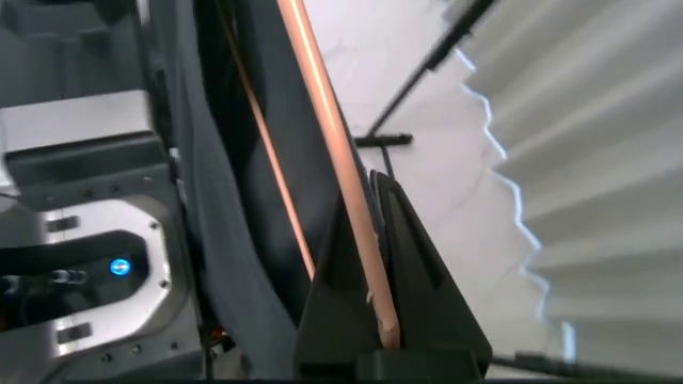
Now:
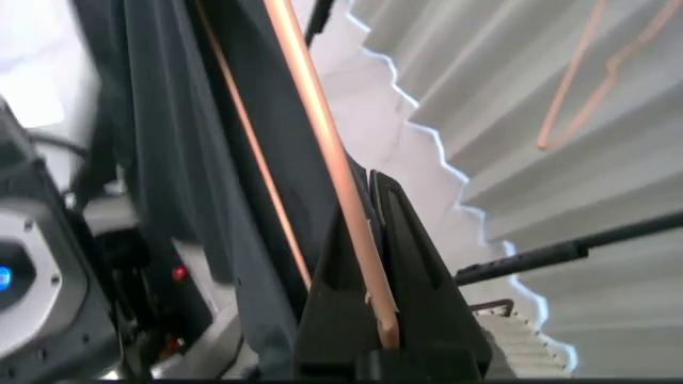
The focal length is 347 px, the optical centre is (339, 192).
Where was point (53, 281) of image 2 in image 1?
[162, 285]
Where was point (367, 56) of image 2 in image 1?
[465, 94]
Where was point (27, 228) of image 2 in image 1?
[151, 230]
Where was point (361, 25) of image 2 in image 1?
[468, 62]
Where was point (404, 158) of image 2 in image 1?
[478, 207]
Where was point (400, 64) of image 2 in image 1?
[499, 109]
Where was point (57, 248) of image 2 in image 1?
[171, 253]
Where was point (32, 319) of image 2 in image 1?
[138, 316]
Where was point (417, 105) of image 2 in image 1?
[505, 155]
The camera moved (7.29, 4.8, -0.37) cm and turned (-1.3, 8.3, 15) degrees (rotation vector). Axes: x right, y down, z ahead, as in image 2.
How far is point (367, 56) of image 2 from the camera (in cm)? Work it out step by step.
In image 1: (465, 94)
Lens distortion: small
With the camera's turn undone = (465, 94) rotated by (1.3, -8.3, -15) degrees = (383, 67)
Parallax in x = 383 - 367 = 16 px
Pixels from centre = 383 - 339 = 44 px
Depth = (focal length * move right - pixels from centre * move ahead) / parallax = (347 * 7.29 - 44 * (-0.37)) / 16 = (2529.63 - (-16.28)) / 16 = 2545.91 / 16 = 159.1 cm
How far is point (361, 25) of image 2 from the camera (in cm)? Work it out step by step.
In image 1: (468, 62)
Lens distortion: small
With the camera's turn undone = (468, 62) rotated by (1.3, -8.3, -15) degrees = (377, 36)
Parallax in x = 377 - 361 = 16 px
Pixels from centre = 377 - 339 = 38 px
Depth = (focal length * move right - pixels from centre * move ahead) / parallax = (347 * 7.29 - 38 * (-0.37)) / 16 = (2529.63 - (-14.06)) / 16 = 2543.69 / 16 = 159.0 cm
